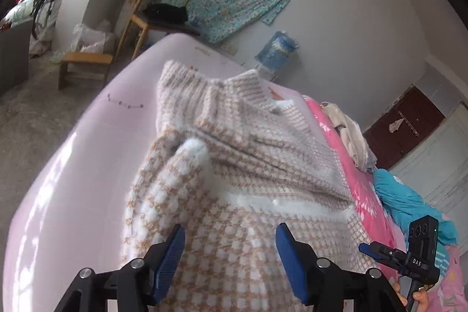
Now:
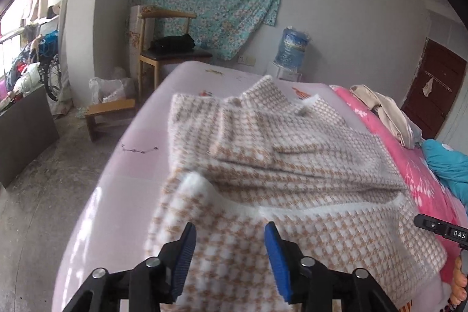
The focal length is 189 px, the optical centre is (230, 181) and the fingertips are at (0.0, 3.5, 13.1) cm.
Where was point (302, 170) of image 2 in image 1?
[270, 160]
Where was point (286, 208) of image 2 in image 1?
[256, 195]
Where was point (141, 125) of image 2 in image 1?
[129, 81]
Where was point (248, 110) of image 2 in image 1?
[232, 96]
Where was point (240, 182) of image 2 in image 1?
[217, 156]
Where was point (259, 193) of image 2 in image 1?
[230, 169]
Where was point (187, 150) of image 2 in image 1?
[176, 115]
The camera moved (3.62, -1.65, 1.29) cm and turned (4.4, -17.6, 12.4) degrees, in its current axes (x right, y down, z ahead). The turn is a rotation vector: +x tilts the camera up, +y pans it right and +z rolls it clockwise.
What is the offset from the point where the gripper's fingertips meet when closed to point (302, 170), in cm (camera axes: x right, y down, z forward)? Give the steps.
In image 1: (270, 160)
Lens distortion: too large to triangulate
Depth by eye ~ 21.4 cm
Right of the camera ~ 8.6 cm
Down from the camera ~ -1.3 cm
From the fingertips = (right, down, depth) - fingertips = (8.6, -1.3, 21.4) - (0.0, 3.5, 13.1) = (8.6, -4.8, 8.3) cm
If I closed now, would that point be between the fingertips? no
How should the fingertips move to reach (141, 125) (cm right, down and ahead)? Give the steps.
In image 1: (129, 81)
Lens distortion: too large to triangulate
Depth by eye ~ 26.2 cm
Right of the camera ~ -13.9 cm
Down from the camera ~ -8.7 cm
From the fingertips = (right, down, depth) - fingertips = (-13.9, -8.7, 26.2) - (0.0, 3.5, 13.1) = (-13.9, -12.2, 13.1) cm
If I closed now, would that point be between the fingertips? no
